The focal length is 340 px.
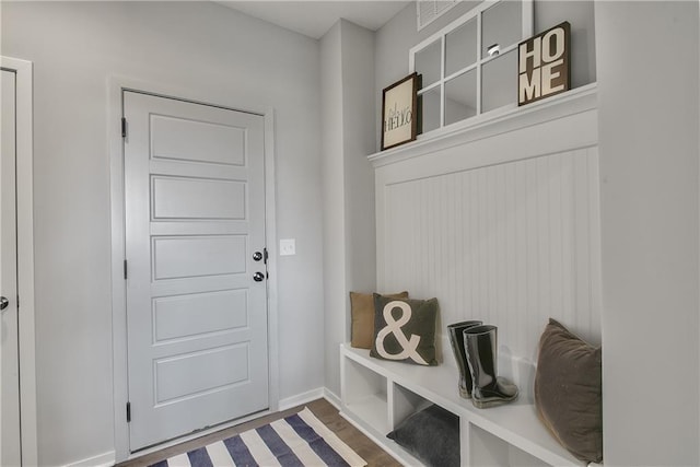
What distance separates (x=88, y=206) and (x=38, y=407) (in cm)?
101

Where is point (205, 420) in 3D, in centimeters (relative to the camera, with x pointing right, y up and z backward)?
(-89, -115, -207)

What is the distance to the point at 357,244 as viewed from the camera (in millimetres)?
2326

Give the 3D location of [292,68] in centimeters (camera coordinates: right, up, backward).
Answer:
(-41, 119, -242)

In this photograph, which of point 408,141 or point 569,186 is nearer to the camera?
point 569,186

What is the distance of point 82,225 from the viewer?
1739mm

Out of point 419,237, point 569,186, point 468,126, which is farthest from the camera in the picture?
point 419,237

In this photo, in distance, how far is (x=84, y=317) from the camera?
175cm

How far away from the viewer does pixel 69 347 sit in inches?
67.2

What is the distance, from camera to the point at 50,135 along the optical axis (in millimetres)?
1669

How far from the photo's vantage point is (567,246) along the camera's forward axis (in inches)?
53.8

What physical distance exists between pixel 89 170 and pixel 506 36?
87.8 inches

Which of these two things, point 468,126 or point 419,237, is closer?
point 468,126

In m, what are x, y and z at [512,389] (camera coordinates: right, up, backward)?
(0.71, -0.68, -1.46)

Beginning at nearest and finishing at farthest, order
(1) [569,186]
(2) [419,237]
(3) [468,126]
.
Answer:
(1) [569,186]
(3) [468,126]
(2) [419,237]

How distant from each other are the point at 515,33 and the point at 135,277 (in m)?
2.34

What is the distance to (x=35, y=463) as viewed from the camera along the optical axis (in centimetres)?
162

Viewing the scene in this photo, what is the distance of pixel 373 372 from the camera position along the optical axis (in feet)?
7.60

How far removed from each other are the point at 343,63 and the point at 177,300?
6.14ft

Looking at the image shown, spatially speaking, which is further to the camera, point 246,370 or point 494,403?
point 246,370

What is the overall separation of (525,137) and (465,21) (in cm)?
81

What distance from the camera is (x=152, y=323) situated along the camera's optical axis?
192 centimetres

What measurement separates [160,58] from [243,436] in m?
2.28
